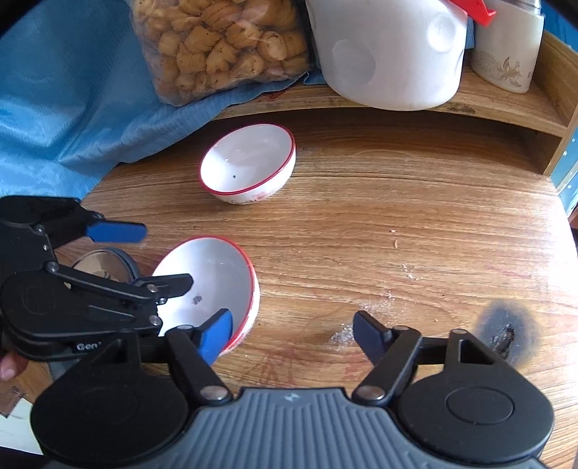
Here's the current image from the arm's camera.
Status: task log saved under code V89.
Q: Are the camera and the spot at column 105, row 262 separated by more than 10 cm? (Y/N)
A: Y
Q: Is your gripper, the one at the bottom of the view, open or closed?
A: It is open.
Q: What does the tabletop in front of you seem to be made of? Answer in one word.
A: Wood
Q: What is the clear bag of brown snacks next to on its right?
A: The bag is next to a large white container.
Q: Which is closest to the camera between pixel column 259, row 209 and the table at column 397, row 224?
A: table at column 397, row 224
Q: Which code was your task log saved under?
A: The task log was saved under code V89.
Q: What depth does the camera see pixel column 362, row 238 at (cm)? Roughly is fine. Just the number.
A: 20
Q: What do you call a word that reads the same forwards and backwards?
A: A palindrome
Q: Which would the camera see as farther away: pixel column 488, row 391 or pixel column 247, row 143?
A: pixel column 247, row 143
